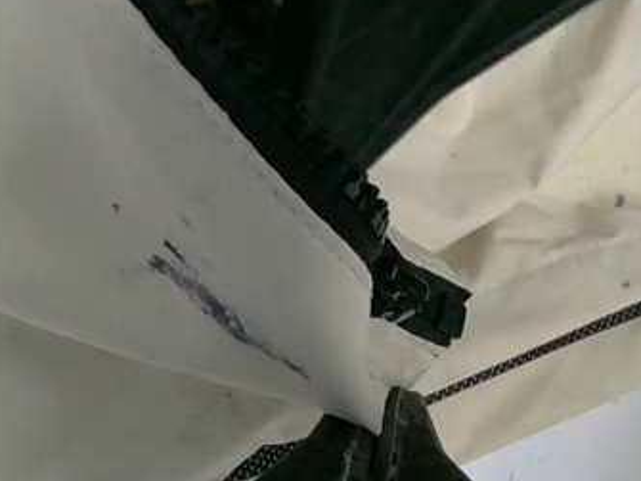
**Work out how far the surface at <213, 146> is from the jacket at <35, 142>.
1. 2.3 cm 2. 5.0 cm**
1. 2.3 cm

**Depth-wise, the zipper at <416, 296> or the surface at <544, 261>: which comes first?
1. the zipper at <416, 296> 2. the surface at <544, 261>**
1. the zipper at <416, 296>

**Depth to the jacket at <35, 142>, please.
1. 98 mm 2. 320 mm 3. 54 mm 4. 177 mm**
1. 98 mm

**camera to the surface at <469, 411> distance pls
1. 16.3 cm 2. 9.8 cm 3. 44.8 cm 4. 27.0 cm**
4. 27.0 cm

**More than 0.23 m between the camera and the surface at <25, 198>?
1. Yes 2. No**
2. No

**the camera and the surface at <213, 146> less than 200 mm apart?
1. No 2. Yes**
2. Yes

